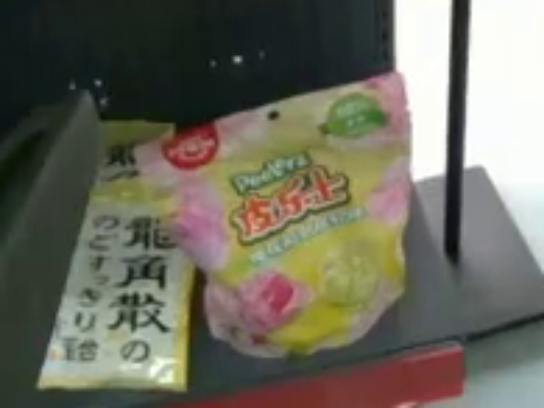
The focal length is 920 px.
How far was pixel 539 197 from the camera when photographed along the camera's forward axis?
1437 mm

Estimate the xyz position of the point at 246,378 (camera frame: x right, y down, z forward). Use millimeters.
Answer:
(-14, 126, 676)

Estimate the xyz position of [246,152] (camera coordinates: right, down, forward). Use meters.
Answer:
(-0.012, -0.032, 0.578)

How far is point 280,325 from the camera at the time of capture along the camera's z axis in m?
0.65

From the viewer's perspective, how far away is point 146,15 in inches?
31.09

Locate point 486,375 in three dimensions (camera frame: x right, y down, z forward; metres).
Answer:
(0.302, 0.239, 1.258)

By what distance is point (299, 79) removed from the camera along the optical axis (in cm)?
86.0

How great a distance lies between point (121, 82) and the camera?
2.745 feet

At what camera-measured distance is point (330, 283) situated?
64.4 cm

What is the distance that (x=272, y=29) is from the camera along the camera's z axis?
81.7 cm

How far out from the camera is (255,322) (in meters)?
0.65

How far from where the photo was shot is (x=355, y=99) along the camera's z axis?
0.56 metres
